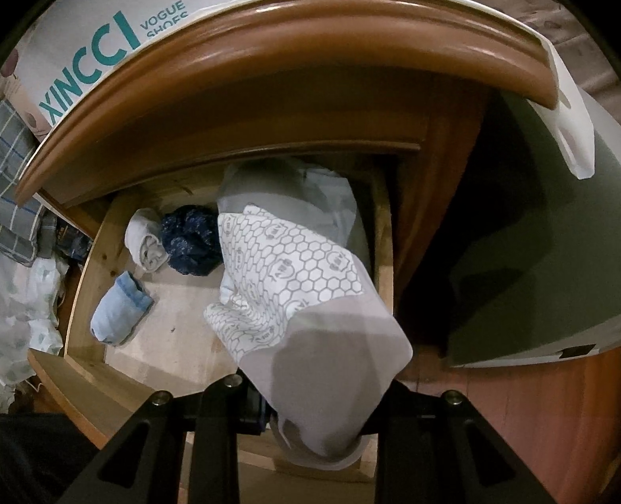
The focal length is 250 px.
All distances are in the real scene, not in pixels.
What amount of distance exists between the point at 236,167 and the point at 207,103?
0.327 ft

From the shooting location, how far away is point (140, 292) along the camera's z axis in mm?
245

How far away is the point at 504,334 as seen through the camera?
0.18 m

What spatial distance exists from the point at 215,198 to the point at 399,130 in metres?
0.27

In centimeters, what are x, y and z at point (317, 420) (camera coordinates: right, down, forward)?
(0.2, 5.6, 6.8)

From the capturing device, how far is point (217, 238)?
0.25 meters

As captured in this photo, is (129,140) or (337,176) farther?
(337,176)

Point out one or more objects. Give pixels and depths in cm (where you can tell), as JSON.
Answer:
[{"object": "open wooden drawer", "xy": [175, 343], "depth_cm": 22.8}, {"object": "grey lid", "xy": [548, 233]}, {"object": "pale grey roll", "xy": [146, 240], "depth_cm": 24.8}, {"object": "XINCCI shoebox", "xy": [103, 38]}, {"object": "light blue roll", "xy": [120, 312], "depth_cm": 21.9}]

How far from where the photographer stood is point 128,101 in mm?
64

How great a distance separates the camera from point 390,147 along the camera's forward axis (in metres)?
0.12

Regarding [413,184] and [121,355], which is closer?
[413,184]

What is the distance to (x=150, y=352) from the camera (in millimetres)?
227

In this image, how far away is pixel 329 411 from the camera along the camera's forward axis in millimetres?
68

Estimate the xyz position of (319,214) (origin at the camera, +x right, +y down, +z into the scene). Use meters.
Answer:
(0.008, -0.031, 0.205)

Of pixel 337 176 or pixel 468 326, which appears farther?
pixel 468 326

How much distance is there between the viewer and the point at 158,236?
0.26 meters

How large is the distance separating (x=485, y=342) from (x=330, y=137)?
10.49 inches

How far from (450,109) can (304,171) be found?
14.8 centimetres
